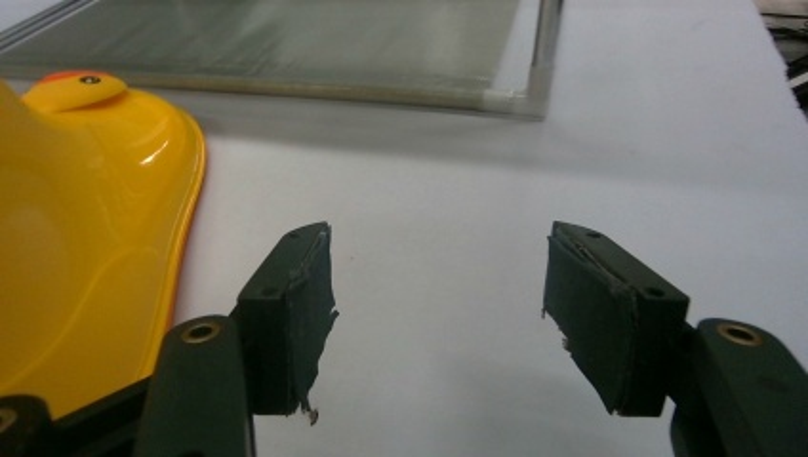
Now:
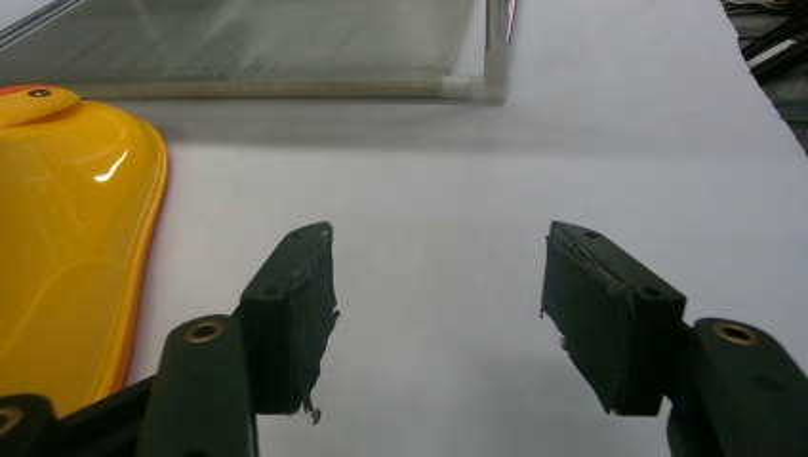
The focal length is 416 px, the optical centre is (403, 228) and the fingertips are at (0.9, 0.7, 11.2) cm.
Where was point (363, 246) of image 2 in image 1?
[382, 250]
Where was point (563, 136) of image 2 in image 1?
[602, 157]
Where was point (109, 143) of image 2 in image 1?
[151, 132]
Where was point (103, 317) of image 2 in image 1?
[143, 306]
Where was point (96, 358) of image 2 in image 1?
[135, 347]
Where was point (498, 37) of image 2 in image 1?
[546, 54]
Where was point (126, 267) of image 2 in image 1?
[167, 258]
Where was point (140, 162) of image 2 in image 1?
[180, 153]
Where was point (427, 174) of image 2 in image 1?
[463, 185]
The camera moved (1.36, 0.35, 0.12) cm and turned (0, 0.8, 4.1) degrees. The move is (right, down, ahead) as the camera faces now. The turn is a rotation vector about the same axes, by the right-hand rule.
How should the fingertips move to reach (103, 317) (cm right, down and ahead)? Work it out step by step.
Match in image 1: (143, 306)
Lens distortion: small
Without the rotation = (143, 306) rotated by (0, -0.8, -4.1) degrees = (141, 325)
Shift in x = 141 - 103 = 38 px
Pixels from centre = 141 - 403 = -262 px
Depth = (focal length * move right - pixels from centre * move ahead) / shift = (416 * 1.36 - (-262) * 0.12) / 38 = (565.76 - (-31.44)) / 38 = 597.2 / 38 = 15.7 cm
Right of the camera = (x - centre x) * depth / focal length = (103 - 403) * 15.7 / 416 = -11.3 cm
Down from the camera = (y - centre y) * depth / focal length = (317 - 228) * 15.7 / 416 = 3.4 cm
Offset = (right, down, depth) - fingertips = (-11.3, 3.4, 15.7) - (0.9, 0.7, 11.2) = (-12.2, 2.7, 4.5) cm
Is that point where the fingertips would close? no
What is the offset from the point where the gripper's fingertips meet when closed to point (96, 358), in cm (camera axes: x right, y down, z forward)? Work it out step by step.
Match in image 1: (135, 347)
Lens distortion: small
Without the rotation = (135, 347) rotated by (0, -0.8, -4.1) degrees = (136, 367)
Shift in x = 136 - 96 = 40 px
Pixels from centre = 136 - 403 = -267 px
Depth = (focal length * move right - pixels from centre * move ahead) / shift = (416 * 1.36 - (-267) * 0.12) / 40 = (565.76 - (-32.04)) / 40 = 597.8 / 40 = 14.9 cm
Right of the camera ~ -11.1 cm
Down from the camera ~ 4.8 cm
Offset = (right, down, depth) - fingertips = (-11.1, 4.8, 14.9) - (0.9, 0.7, 11.2) = (-12.0, 4.1, 3.7) cm
Is that point where the fingertips would close? no
